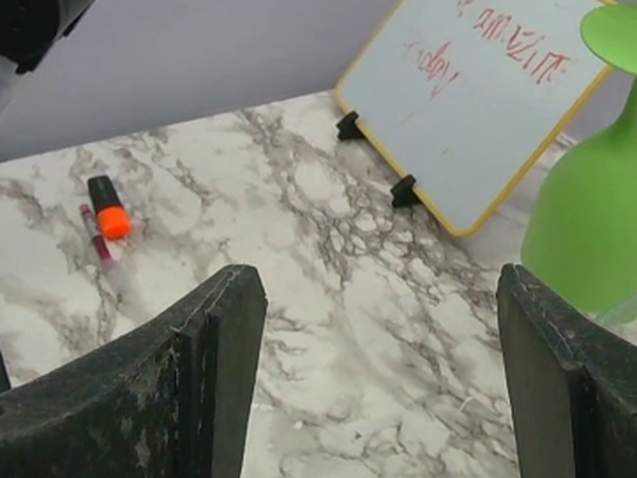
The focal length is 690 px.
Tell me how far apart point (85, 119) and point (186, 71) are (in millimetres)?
139

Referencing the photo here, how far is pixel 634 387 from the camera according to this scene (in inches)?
3.04

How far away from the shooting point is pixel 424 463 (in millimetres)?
524

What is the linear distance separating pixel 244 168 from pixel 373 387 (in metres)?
0.347

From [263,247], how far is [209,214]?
0.081 m

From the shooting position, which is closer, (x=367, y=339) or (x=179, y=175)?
(x=367, y=339)

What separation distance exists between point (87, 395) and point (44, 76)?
838 mm

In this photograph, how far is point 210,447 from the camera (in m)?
0.112

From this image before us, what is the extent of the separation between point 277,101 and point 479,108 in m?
0.380

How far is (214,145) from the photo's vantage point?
0.863m

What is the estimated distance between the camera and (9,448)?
0.196 feet

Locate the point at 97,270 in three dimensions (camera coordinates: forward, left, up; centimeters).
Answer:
(68.4, 20.6, -2.9)

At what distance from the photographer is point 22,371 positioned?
59.2cm

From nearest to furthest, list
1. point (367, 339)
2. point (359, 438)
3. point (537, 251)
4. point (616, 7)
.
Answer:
point (616, 7) → point (537, 251) → point (359, 438) → point (367, 339)

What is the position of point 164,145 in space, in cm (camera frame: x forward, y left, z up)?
(86.0, 18.4, 11.5)

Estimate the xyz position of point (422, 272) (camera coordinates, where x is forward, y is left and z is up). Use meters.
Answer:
(0.689, -0.105, -0.033)

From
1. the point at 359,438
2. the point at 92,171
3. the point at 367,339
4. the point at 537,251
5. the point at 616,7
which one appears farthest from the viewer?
the point at 92,171

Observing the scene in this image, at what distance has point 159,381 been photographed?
9.1 cm

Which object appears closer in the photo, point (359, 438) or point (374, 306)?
point (359, 438)

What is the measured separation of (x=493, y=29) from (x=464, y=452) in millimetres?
458

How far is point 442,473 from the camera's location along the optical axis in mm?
517

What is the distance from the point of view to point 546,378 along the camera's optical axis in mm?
94
